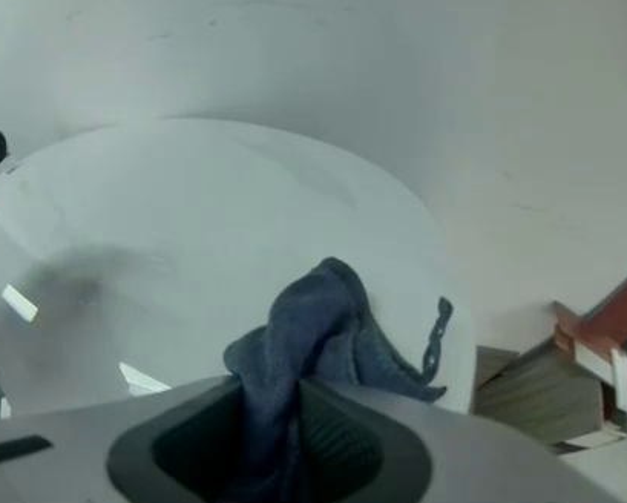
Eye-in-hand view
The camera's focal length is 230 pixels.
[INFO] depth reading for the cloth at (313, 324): 0.12 m
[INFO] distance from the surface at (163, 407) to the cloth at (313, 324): 0.08 m
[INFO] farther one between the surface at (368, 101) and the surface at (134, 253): The surface at (368, 101)
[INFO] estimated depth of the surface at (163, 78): 0.36 m
